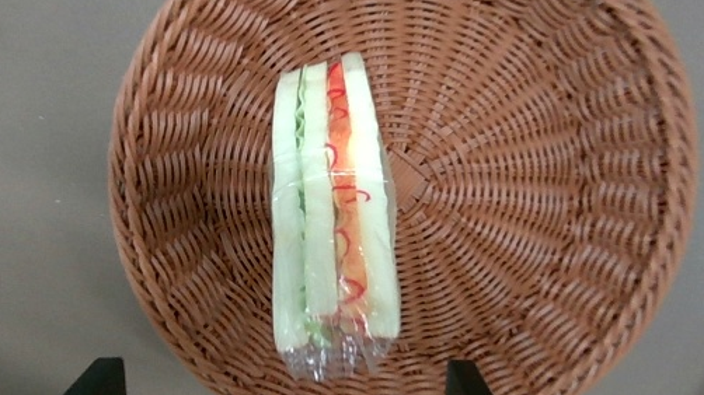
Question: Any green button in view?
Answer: no

Question: In the image from the wrist camera, what shift lines the gripper up on the triangular pale-bread sandwich at [334, 223] (cm)?
Answer: 1.4 cm to the right, 2.9 cm up

